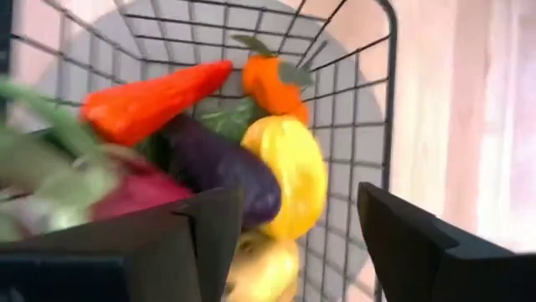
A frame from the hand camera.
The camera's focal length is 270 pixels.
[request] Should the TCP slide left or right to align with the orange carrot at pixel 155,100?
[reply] Left.
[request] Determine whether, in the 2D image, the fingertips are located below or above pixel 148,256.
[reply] Above.
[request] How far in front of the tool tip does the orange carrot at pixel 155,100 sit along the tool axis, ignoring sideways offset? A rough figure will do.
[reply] Around 10 cm.
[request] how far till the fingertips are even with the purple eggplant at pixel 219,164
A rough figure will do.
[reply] Around 8 cm.
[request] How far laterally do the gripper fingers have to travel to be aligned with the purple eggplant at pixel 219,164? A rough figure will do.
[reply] Left by 4 cm.
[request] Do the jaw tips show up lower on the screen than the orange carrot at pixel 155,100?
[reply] Yes.
